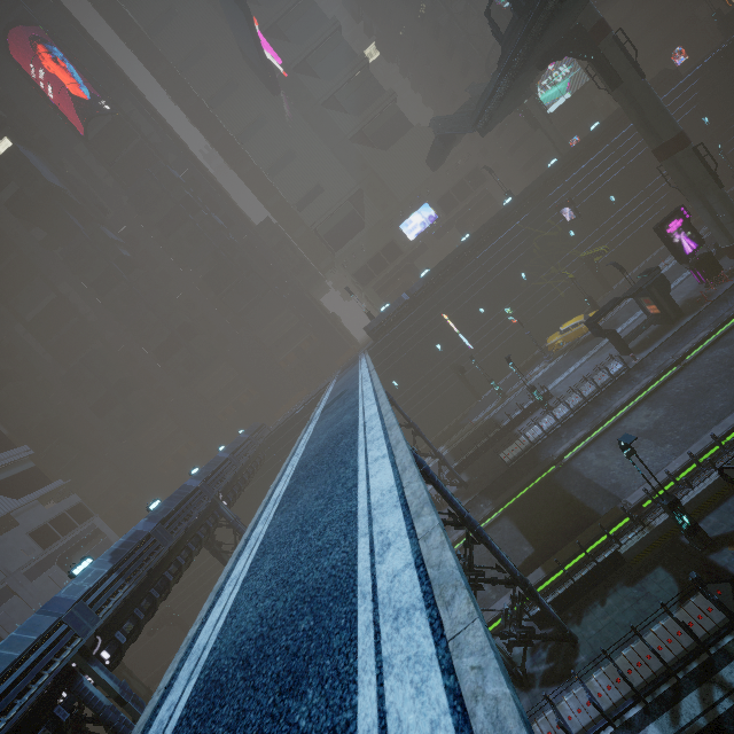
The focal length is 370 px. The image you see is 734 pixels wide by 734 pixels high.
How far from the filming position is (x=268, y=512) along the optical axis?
9641 millimetres

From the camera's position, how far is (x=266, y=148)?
51594 mm

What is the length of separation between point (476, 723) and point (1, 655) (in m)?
18.2

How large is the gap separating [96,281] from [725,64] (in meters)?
76.5

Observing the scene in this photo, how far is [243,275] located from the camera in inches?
1953

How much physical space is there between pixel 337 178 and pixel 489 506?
47.1 meters

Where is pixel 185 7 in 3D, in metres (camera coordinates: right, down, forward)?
(-24.60, -48.65, 49.66)

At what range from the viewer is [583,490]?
69.1 feet

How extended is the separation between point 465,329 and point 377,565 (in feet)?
124

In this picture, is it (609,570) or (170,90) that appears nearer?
(609,570)

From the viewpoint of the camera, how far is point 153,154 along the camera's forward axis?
50594mm

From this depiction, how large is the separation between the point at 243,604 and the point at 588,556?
15824 millimetres

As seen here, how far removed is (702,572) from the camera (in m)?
12.8

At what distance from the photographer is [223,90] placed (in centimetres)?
5100

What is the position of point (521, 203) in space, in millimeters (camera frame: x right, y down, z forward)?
(16392, -17367, 39000)

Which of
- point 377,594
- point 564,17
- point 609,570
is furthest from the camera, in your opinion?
point 564,17

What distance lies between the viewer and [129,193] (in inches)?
1911

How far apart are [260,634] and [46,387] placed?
6770 centimetres

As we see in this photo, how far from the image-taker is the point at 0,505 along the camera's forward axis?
39625mm

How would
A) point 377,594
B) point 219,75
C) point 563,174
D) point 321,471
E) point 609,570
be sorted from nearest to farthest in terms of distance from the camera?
point 377,594 → point 321,471 → point 609,570 → point 563,174 → point 219,75

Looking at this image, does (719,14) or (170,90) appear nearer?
(719,14)

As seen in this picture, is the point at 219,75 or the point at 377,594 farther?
the point at 219,75

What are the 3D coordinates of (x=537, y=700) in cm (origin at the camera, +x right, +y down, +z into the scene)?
(612, 1196, 1318)
